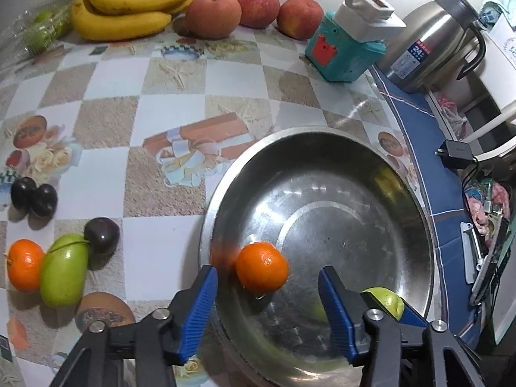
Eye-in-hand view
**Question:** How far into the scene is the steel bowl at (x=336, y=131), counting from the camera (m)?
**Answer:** 0.201 m.

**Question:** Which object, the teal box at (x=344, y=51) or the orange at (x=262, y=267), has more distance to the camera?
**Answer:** The teal box.

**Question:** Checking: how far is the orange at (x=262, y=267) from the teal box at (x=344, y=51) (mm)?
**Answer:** 270 mm.

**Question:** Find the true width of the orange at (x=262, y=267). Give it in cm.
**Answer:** 3.8 cm.

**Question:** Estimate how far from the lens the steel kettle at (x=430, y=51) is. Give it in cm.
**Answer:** 27.3 cm.

